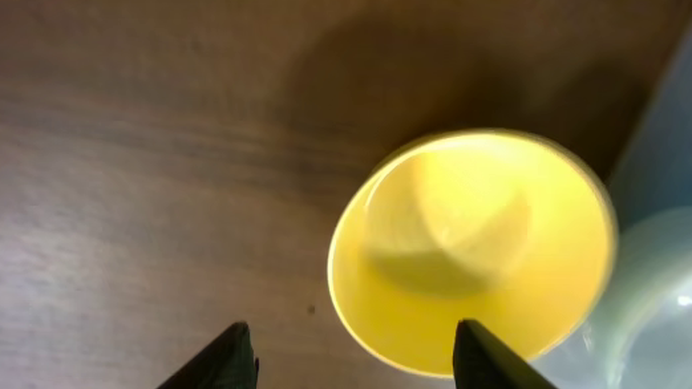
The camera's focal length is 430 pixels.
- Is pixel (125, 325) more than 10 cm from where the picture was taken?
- yes
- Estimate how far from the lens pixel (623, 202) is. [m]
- Estimated at 0.213 m.
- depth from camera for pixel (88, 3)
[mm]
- Looks like 182 mm.
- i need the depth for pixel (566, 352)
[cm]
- About 25.1 cm from the camera.
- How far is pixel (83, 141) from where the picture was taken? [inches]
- 8.1 in, roughly.
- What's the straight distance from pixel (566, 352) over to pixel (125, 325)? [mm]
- My estimate is 258 mm.
